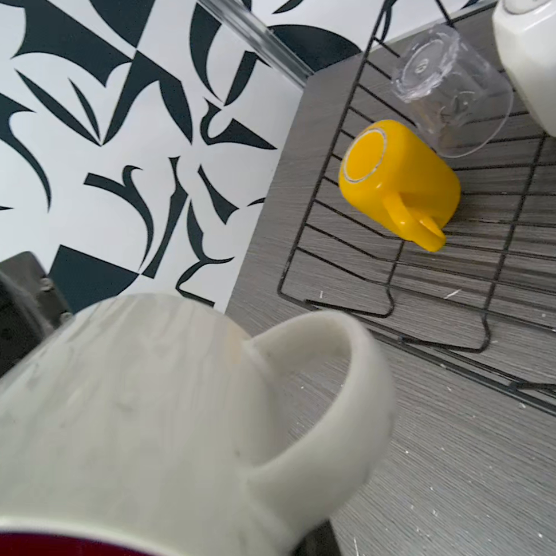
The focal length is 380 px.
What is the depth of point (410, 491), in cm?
35.1
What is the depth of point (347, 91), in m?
0.615
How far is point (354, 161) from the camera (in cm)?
35.7
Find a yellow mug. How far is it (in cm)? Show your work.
Position in the image: (398, 182)
Endpoints: (350, 146), (452, 214)
Size in pixels = √((452 - 350)² + (214 - 146)²) = 123 px
Actual size ≈ 11.3 cm
Distance = focal length × actual size / size in pixels = 380 × 11.3 / 123 = 34.9 cm
